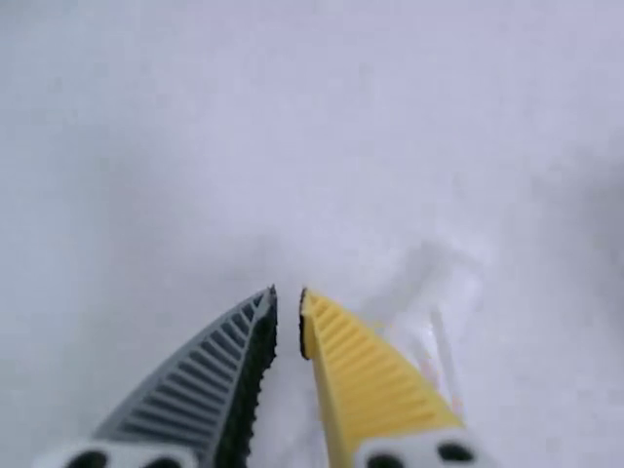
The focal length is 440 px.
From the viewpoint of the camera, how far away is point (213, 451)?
0.078 metres

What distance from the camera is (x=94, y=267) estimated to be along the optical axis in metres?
0.176

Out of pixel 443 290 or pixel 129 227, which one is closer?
pixel 443 290

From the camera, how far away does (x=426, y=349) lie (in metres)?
0.140

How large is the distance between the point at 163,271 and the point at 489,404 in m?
0.122

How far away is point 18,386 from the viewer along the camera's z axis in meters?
0.186

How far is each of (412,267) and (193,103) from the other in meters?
0.100

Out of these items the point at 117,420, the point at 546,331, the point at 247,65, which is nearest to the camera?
the point at 117,420

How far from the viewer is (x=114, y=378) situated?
0.172 m

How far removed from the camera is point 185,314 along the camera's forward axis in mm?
164

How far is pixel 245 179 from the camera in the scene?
0.159 meters

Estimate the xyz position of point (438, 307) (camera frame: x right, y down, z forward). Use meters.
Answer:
(0.040, 0.023, 0.140)

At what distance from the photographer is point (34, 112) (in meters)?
0.185

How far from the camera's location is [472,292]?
0.450 feet

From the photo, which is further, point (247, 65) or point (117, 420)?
point (247, 65)

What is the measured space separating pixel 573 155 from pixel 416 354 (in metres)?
0.076

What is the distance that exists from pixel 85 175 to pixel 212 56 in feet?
0.231

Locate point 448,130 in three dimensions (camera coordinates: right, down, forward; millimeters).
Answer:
(43, -33, 140)

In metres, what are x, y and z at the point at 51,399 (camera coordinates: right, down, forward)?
(-0.108, 0.067, 0.181)

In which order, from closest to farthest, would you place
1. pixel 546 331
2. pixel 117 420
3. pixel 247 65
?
1. pixel 117 420
2. pixel 546 331
3. pixel 247 65

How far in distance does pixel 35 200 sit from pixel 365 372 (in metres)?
0.159

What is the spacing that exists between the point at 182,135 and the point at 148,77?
27mm

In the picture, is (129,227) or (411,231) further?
(129,227)
